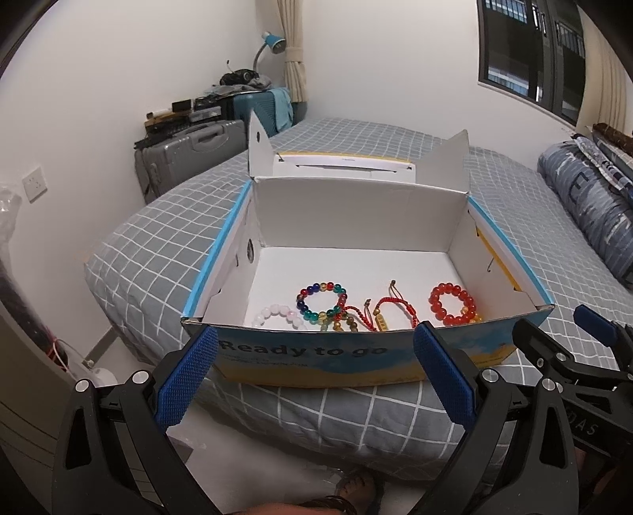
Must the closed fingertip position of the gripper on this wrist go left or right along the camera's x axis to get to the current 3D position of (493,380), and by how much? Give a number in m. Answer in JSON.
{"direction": "right", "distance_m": 0.061}

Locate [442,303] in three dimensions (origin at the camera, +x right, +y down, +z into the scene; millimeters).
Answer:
(179, 61, 302)

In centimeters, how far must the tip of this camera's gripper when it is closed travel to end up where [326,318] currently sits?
15.1

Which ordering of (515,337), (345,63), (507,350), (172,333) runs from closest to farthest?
1. (515,337)
2. (507,350)
3. (172,333)
4. (345,63)

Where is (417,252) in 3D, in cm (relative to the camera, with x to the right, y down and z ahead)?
(17.5, -1.3, 38.6)

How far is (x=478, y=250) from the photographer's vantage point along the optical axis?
29.3 cm

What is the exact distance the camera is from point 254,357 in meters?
0.173

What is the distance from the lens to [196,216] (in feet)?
1.515

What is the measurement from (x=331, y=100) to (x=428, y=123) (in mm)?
558

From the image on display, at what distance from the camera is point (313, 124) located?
1146 millimetres

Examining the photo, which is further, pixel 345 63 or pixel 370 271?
pixel 345 63

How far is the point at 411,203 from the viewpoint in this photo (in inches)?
13.09

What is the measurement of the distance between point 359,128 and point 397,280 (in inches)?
40.76

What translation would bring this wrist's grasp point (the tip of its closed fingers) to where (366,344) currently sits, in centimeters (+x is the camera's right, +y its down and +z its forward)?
(3.6, 2.3, 2.6)

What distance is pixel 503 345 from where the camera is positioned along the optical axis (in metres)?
0.184

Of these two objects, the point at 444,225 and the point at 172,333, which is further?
the point at 444,225

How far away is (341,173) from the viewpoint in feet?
1.748

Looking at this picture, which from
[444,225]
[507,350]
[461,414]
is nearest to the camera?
[461,414]

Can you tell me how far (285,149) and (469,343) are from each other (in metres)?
0.929

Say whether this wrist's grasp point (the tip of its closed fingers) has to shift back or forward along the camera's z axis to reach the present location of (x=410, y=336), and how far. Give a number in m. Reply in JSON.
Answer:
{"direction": "forward", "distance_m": 0.020}

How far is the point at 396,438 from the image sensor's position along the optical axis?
0.625 ft

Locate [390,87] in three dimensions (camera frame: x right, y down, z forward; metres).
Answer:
(0.404, -0.913, 1.007)

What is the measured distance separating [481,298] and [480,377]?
28.4 cm

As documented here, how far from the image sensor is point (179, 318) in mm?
280

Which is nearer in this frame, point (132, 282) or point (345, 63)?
point (132, 282)

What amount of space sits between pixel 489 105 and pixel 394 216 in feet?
3.879

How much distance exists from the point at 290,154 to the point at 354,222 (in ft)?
0.930
